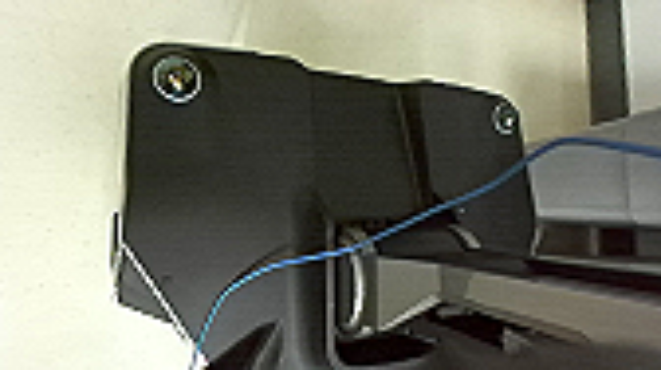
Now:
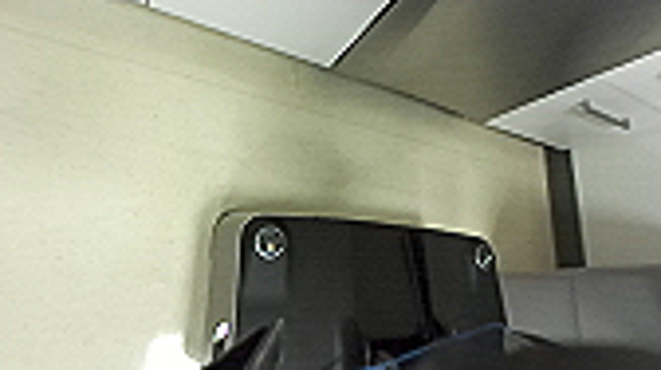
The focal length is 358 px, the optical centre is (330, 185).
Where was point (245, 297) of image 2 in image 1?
[140, 150]
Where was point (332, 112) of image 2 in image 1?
out of view
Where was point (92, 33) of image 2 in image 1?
out of view
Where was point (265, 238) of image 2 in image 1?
[169, 72]
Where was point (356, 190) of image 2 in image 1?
[336, 55]
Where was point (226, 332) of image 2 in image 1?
[119, 206]
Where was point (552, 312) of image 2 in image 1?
[591, 191]
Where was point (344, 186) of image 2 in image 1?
[320, 49]
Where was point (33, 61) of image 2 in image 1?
out of view
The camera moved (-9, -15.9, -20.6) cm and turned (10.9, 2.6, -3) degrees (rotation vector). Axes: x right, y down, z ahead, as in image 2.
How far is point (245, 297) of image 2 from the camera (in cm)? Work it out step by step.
In image 1: (140, 150)
Lens distortion: small
With the camera's turn undone = (140, 150) rotated by (-10.9, -2.6, 3) degrees = (120, 208)
Disparity in x = 120 - 245 = -125 px
Pixels from centre = 120 - 330 = -210 px
Depth = (focal length * move right - pixels from centre * move ahead) / disparity = (358 * (-9) - (-210) * (-20.6)) / (-125) = (-3222 - 4326) / (-125) = -7548 / (-125) = 60.4 cm
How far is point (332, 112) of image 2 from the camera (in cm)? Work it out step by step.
In image 1: out of view, so can't triangulate
Estimated depth: about 110.8 cm
